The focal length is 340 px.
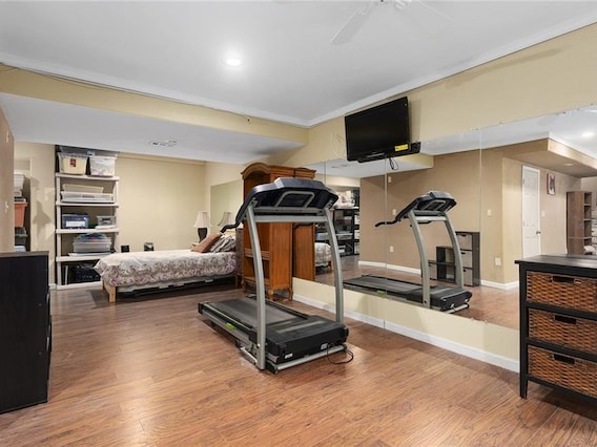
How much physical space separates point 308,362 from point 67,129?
4013 mm

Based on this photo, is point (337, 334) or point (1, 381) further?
point (337, 334)

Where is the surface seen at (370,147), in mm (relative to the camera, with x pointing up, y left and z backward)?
(888, -840, -3951)

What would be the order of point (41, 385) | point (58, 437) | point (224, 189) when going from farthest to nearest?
point (224, 189)
point (41, 385)
point (58, 437)

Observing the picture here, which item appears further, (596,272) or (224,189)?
(224,189)

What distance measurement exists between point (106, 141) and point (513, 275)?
523 cm

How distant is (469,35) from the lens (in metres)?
2.67

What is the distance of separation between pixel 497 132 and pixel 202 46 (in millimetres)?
2643

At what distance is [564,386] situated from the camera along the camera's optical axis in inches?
84.1

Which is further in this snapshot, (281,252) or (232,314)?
(281,252)

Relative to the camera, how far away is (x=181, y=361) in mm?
2990

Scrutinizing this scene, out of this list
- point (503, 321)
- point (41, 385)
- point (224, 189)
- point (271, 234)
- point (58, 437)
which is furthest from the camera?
point (224, 189)

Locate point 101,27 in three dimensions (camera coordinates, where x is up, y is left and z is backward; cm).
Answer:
(149, 150, -260)

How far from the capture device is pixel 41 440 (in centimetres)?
194

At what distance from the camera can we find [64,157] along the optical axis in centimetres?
615

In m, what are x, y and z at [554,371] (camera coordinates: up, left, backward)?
(-0.97, -1.67, -2.19)

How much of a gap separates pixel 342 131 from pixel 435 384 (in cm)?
312

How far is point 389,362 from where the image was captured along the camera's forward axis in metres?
2.91

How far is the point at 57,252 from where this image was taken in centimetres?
609

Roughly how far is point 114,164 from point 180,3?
516cm

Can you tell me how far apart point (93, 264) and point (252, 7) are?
19.9ft

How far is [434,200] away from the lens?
3.38m

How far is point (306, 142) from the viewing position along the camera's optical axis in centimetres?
506
